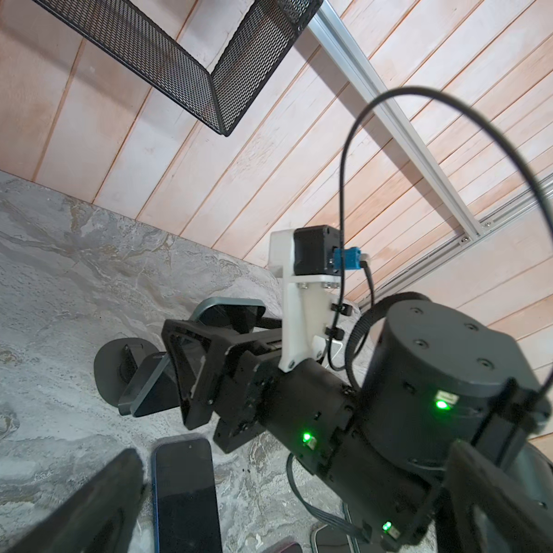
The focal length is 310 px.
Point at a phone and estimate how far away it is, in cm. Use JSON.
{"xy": [185, 496], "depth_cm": 34.7}
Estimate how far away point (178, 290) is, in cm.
49.1
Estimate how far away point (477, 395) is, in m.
0.12
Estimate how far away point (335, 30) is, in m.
0.35
